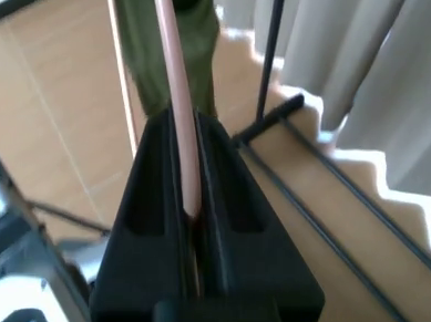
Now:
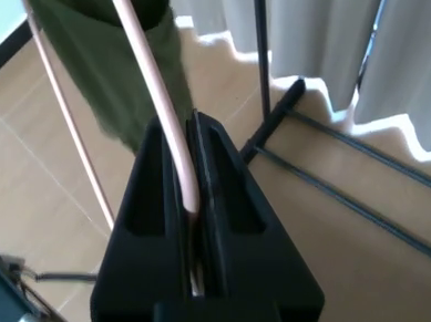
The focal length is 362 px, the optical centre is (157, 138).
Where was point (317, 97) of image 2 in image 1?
[311, 114]
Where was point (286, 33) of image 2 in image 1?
[300, 46]
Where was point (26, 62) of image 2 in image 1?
[62, 3]
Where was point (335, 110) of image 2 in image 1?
[322, 130]
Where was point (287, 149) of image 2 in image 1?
[269, 153]
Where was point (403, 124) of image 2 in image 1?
[378, 161]
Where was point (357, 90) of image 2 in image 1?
[346, 117]
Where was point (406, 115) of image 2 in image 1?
[382, 153]
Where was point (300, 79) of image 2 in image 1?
[301, 92]
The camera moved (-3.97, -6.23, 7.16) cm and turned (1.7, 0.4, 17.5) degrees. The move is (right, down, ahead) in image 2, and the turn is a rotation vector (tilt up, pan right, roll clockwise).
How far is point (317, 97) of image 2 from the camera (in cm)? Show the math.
In image 1: (311, 114)
Lens distortion: small
With the camera's turn undone = (311, 114) rotated by (-1.7, -0.4, -17.5) degrees = (295, 80)
Parallax in x = 295 − 317 = -22 px
Pixels from centre = 295 − 157 = 138 px
Depth = (focal length × move right − pixels from centre × move ahead) / parallax = (362 × (-3.97) − 138 × 7.16) / (-22) = (-1437.14 − 988.08) / (-22) = -2425.22 / (-22) = 110.2 cm
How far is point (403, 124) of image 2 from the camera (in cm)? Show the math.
In image 1: (378, 161)
Lens distortion: small
With the camera's turn undone = (378, 161) rotated by (-1.7, -0.4, -17.5) degrees = (373, 105)
Parallax in x = 373 − 403 = -30 px
Pixels from centre = 373 − 157 = 216 px
Depth = (focal length × move right − pixels from centre × move ahead) / parallax = (362 × (-3.97) − 216 × 7.16) / (-30) = (-1437.14 − 1546.56) / (-30) = -2983.7 / (-30) = 99.5 cm
